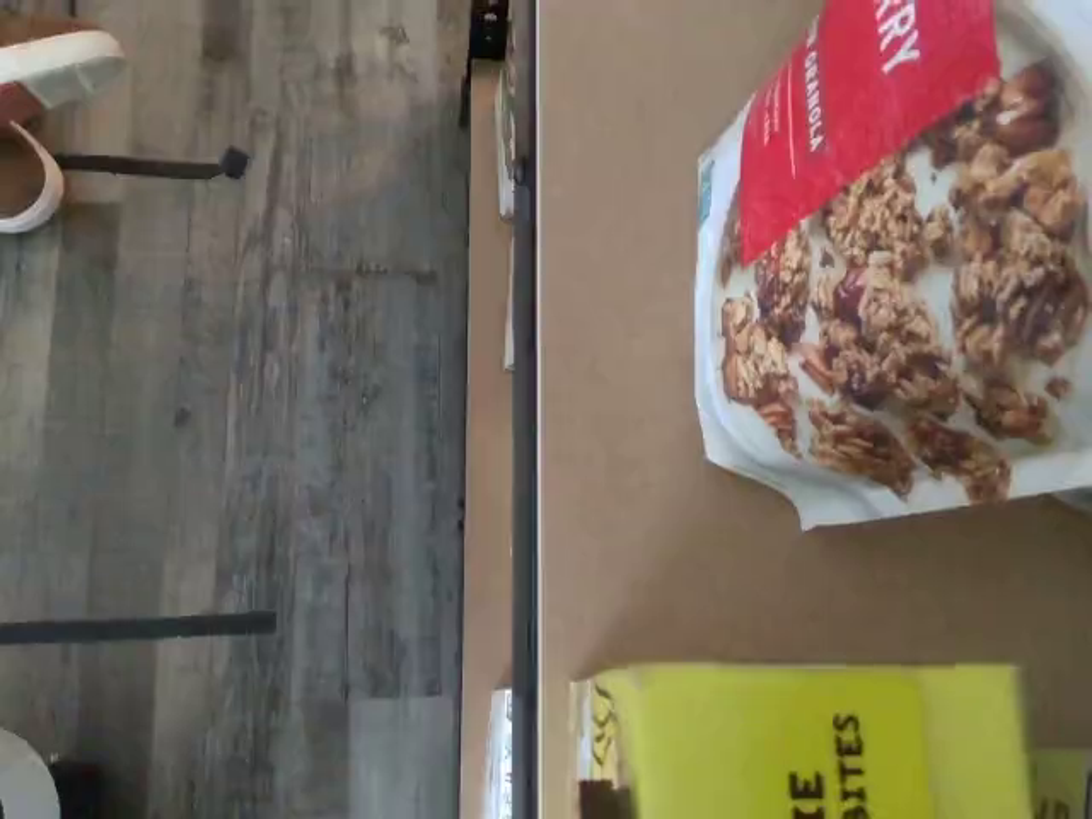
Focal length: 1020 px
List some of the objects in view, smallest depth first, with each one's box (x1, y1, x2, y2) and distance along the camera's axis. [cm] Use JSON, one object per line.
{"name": "granola bag", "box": [696, 0, 1092, 529], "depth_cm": 20.6}
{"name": "brown shoe", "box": [0, 12, 125, 121], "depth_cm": 88.9}
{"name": "brown shoe", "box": [0, 123, 65, 234], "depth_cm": 100.3}

